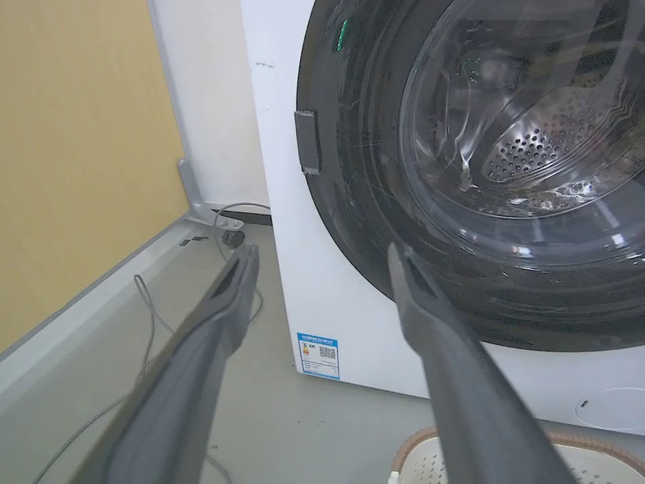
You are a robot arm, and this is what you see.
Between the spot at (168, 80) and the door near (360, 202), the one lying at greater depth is the spot at (168, 80).
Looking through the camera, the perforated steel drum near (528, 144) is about 13.2 inches away.
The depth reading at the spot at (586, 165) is 12.9 inches.
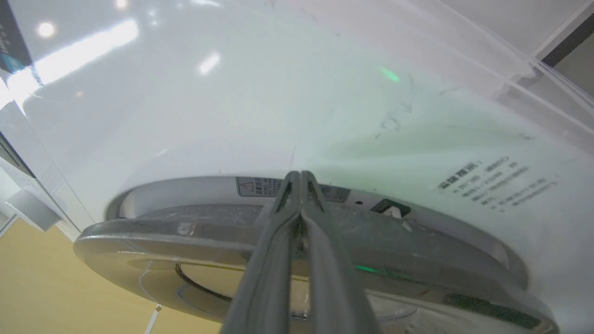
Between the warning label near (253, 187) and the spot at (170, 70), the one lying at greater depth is the warning label near (253, 187).
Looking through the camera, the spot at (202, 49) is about 3.0 inches away.
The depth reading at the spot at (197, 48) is 3.0 inches.
